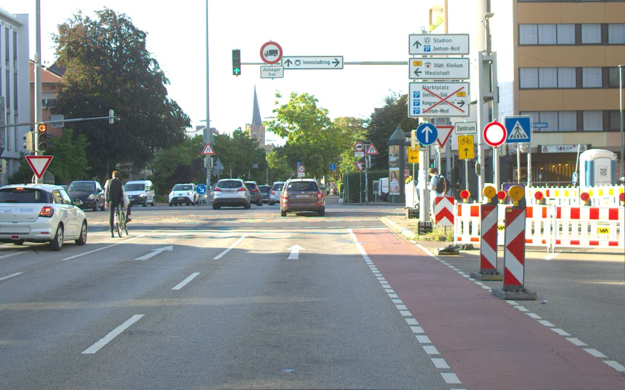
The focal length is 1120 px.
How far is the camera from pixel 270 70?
35.2m

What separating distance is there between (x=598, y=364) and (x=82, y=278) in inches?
404

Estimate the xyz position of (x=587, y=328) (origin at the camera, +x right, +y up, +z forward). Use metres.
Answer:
(2.97, -1.46, 11.95)

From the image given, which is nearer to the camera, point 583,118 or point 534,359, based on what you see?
point 534,359

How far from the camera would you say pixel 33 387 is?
834 centimetres

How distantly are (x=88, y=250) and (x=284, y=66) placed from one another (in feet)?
40.4

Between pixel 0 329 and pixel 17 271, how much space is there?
302 inches

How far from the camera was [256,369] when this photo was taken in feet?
30.2

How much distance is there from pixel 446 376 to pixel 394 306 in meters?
4.93

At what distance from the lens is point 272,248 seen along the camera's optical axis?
25.8 m

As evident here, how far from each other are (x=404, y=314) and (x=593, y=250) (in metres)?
13.2

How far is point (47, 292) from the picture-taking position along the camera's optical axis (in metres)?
15.6

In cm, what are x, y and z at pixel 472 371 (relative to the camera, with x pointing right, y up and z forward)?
(133, -147, 911)

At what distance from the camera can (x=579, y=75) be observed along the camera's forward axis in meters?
72.1

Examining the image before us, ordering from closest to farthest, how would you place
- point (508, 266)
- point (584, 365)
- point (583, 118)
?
point (584, 365), point (508, 266), point (583, 118)

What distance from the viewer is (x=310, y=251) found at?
24618mm

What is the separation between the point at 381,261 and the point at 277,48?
48.9 ft

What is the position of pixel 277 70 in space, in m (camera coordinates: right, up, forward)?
(-1.04, 3.79, 35.22)

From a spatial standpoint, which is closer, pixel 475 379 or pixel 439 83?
pixel 475 379

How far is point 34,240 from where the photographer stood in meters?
24.4

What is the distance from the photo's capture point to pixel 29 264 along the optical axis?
68.8ft

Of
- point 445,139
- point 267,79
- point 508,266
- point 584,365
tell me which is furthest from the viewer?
point 267,79
